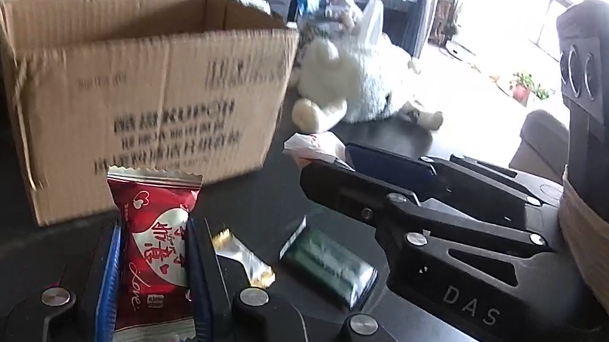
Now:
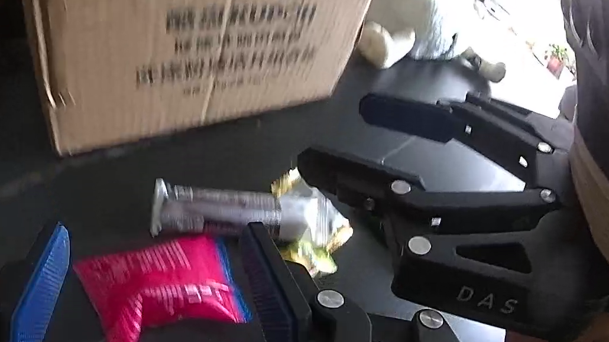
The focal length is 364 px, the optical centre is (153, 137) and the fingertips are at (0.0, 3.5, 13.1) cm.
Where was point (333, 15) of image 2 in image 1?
[251, 105]
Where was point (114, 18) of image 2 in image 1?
[75, 127]
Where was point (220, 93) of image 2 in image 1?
[160, 175]
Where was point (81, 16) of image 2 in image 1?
[52, 126]
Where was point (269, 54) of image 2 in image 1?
[199, 141]
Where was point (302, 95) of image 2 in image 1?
[233, 170]
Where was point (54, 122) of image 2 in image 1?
[35, 200]
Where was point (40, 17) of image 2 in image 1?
[23, 126]
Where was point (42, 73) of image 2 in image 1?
[25, 165]
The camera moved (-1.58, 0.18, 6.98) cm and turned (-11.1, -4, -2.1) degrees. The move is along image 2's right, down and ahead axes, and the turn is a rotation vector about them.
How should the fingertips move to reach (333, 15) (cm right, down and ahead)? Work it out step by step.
Same point in image 1: (251, 105)
Lens distortion: too large to triangulate
Depth by eye: about 21.4 cm
Right of the camera: about 12.2 cm
Down from the camera: about -8.2 cm
From the fingertips = (right, down, depth) - fingertips = (12.2, -8.2, 21.4) - (0.0, 3.5, 13.1) = (12.2, -11.7, 8.3) cm
Between the fingers? no
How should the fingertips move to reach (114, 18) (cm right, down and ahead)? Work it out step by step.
Same point in image 1: (75, 127)
Lens distortion: too large to triangulate
Depth by eye: about 16.8 cm
Right of the camera: about -1.9 cm
Down from the camera: about -5.7 cm
From the fingertips = (right, down, depth) - fingertips = (-1.9, -5.7, 16.8) - (0.0, 3.5, 13.1) = (-1.9, -9.2, 3.7) cm
Between the fingers? no
